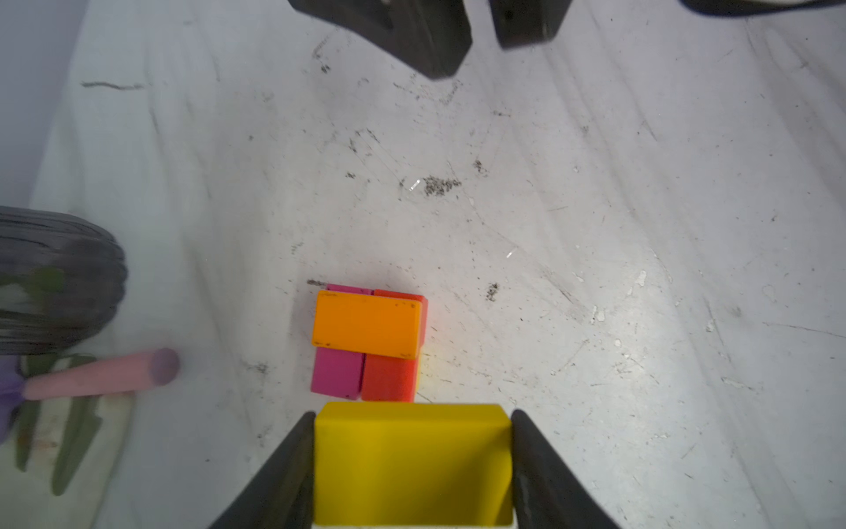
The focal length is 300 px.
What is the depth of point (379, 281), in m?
0.223
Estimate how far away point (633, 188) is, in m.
0.208
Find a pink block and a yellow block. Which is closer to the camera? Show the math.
Pink block: at (339, 366), depth: about 17.2 cm
Yellow block: at (410, 463), depth: about 8.4 cm
Comparison: 8.4 < 17.2
Answer: yellow block
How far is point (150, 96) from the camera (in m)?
0.277
